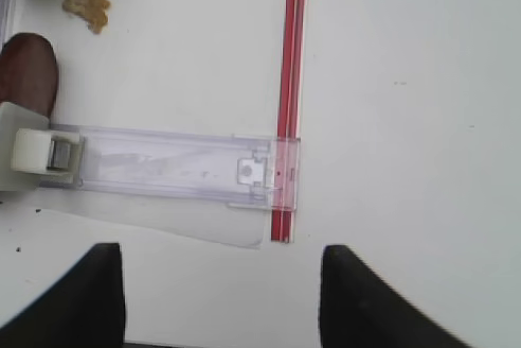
Is the crumb at (87, 3) sitting left or right of the fingertips? Answer: Left.
How far does the TCP still need to travel forward to reach the level of the crumb at (87, 3)? Answer: Roughly 197 mm.
What vertical jog, in the gripper's frame, puts the fingertips in line with the crumb at (87, 3)? Answer: 40 mm up.
